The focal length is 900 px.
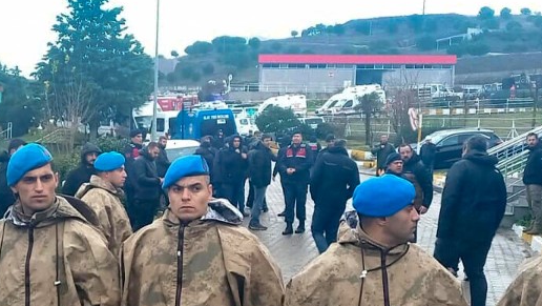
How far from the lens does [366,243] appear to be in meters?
3.76

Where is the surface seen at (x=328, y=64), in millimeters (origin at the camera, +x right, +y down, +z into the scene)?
(4707, -7297, 76024)

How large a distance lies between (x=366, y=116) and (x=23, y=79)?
100 feet

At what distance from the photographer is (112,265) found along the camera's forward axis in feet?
13.2

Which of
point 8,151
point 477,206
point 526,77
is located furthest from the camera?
point 526,77

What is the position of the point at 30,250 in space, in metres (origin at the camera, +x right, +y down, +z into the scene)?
(-1.08, 0.44, 3.99)

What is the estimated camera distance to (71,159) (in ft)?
70.6

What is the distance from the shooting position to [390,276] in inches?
146

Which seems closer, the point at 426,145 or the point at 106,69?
the point at 426,145

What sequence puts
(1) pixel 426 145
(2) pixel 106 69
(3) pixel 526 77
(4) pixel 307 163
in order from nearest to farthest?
(4) pixel 307 163 → (1) pixel 426 145 → (2) pixel 106 69 → (3) pixel 526 77

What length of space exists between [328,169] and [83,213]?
806 cm

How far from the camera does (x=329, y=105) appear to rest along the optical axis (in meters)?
55.0

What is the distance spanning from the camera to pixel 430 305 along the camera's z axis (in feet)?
12.1

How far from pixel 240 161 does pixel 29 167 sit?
12.1 metres

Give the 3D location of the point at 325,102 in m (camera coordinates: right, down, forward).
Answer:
(3.55, -3.32, 60.50)

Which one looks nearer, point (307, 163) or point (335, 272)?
point (335, 272)

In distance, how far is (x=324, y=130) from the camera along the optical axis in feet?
133

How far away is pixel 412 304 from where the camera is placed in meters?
3.65

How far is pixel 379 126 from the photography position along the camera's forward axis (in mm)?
45629

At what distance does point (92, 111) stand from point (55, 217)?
129ft

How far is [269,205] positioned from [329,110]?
104 feet

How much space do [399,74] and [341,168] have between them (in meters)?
50.3

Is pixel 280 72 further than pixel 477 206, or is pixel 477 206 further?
pixel 280 72
